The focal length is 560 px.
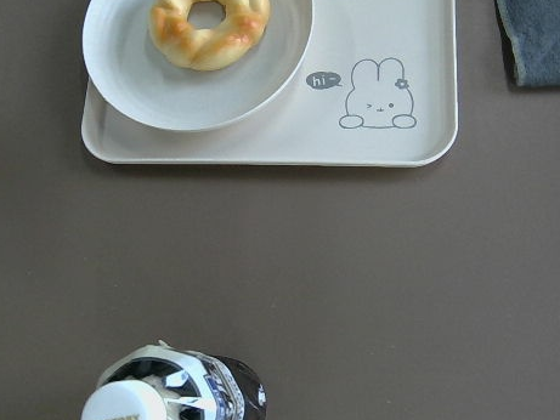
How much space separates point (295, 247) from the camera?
1.432 ft

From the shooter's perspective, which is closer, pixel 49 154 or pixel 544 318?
pixel 544 318

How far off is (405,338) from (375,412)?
0.056 meters

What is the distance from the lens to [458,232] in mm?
428

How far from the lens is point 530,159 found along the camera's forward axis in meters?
0.440

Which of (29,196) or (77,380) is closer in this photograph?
(77,380)

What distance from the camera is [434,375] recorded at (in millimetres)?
399

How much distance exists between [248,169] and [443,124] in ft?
0.516

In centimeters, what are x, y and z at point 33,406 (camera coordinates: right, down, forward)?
(-19.1, 15.2, 41.8)

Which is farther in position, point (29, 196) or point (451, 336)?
point (29, 196)

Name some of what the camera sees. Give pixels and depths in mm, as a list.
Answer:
- standing bottle (169, 418): 225 mm

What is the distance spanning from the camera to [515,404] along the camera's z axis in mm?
389

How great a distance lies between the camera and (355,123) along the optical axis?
46.1cm

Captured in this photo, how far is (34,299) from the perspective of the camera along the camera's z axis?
44.4 centimetres

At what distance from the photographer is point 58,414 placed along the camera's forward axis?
414 millimetres

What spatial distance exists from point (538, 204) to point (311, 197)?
0.167 m

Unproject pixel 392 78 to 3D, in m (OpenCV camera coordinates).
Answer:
(0.091, -0.107, 0.470)

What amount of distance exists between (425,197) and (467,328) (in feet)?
0.334
